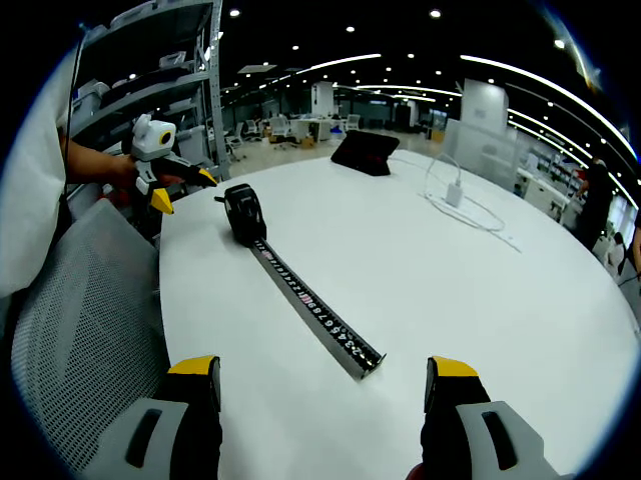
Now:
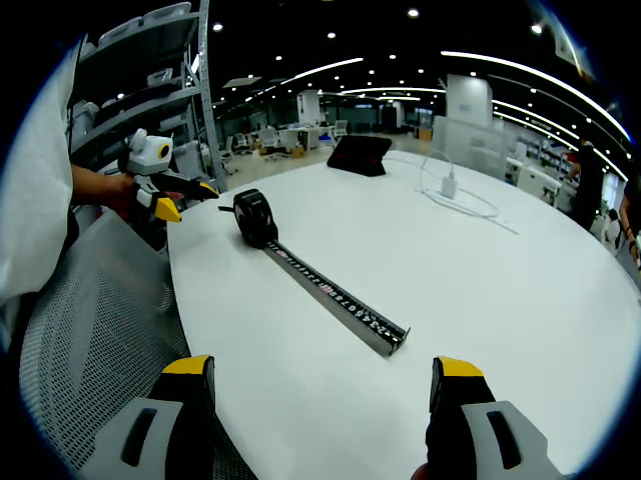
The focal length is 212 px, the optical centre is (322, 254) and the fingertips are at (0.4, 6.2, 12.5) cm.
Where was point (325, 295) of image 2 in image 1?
[303, 305]
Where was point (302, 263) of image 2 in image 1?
[286, 267]
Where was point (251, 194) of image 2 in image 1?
[242, 189]
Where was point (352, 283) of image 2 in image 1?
[334, 294]
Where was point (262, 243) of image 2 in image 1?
[250, 241]
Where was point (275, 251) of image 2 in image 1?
[261, 251]
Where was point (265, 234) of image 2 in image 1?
[253, 232]
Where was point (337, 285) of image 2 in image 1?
[317, 296]
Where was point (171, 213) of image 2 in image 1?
[164, 205]
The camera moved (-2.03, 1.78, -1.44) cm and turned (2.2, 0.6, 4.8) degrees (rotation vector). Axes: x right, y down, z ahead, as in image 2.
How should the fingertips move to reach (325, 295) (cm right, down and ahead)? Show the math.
In image 1: (303, 305)
Lens distortion: small
Without the rotation = (303, 305) rotated by (-2.2, -0.6, -4.8) degrees = (305, 315)
Disparity in x = 305 - 325 = -20 px
Pixels from centre = 305 - 322 = -17 px
Depth = (focal length * move right - pixels from centre * move ahead) / disparity = (212 * (-2.03) - (-17) * (-1.44)) / (-20) = (-430.36 - 24.48) / (-20) = -454.84 / (-20) = 22.7 cm
Right of the camera: about 0.2 cm
Down from the camera: about 4.5 cm
From the fingertips = (right, down, depth) - fingertips = (0.2, 4.5, 22.7) - (0.4, 6.2, 12.5) = (-0.2, -1.7, 10.2) cm
Is that point where the fingertips would close? no
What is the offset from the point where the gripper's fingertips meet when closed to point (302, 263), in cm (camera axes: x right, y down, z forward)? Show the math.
In image 1: (286, 267)
Lens distortion: small
Without the rotation = (286, 267) rotated by (-2.2, -0.6, -4.8) degrees = (285, 278)
Disparity in x = 285 - 302 = -17 px
Pixels from centre = 285 - 322 = -37 px
Depth = (focal length * move right - pixels from centre * move ahead) / disparity = (212 * (-2.03) - (-37) * (-1.44)) / (-17) = (-430.36 - 53.28) / (-17) = -483.64 / (-17) = 28.4 cm
Right of the camera = (x - centre x) * depth / focal length = (302 - 322) * 28.4 / 212 = -2.7 cm
Down from the camera = (y - centre y) * depth / focal length = (263 - 254) * 28.4 / 212 = 1.2 cm
From the fingertips = (right, down, depth) - fingertips = (-2.7, 1.2, 28.4) - (0.4, 6.2, 12.5) = (-3.1, -5.0, 15.9) cm
Is that point where the fingertips would close? no
